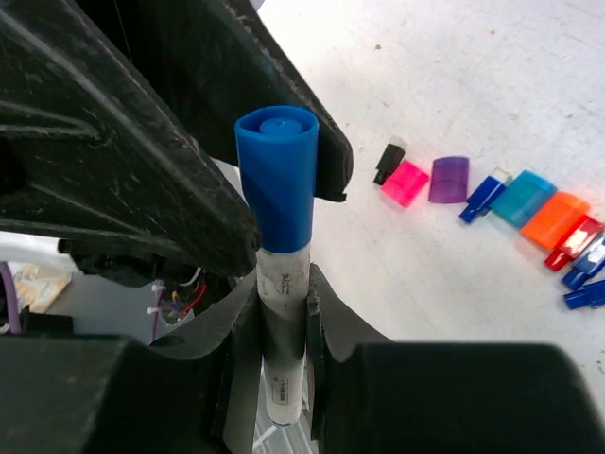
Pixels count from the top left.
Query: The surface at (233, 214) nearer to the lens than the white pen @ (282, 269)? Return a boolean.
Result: True
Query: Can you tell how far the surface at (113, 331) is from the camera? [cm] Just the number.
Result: 57.4
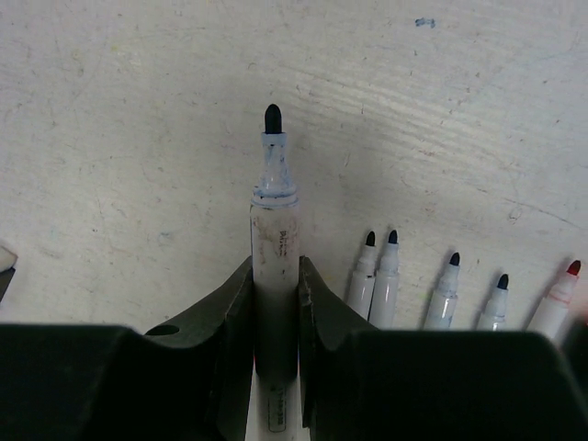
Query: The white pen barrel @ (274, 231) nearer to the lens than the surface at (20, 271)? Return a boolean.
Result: True
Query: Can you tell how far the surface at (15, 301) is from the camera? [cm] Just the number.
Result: 17.5
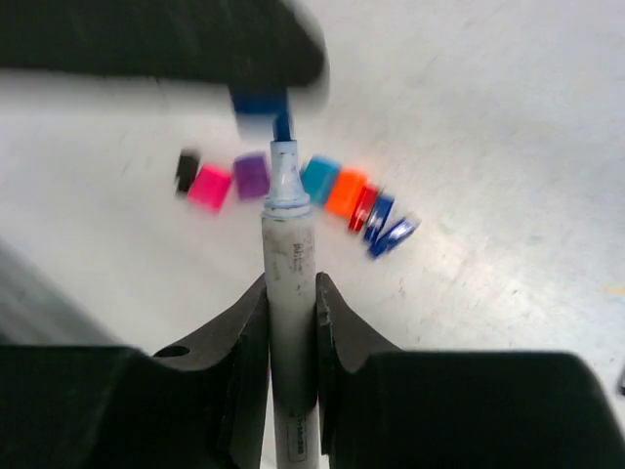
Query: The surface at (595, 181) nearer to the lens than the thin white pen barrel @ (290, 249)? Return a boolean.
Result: False
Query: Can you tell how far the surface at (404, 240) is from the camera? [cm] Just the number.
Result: 26.8
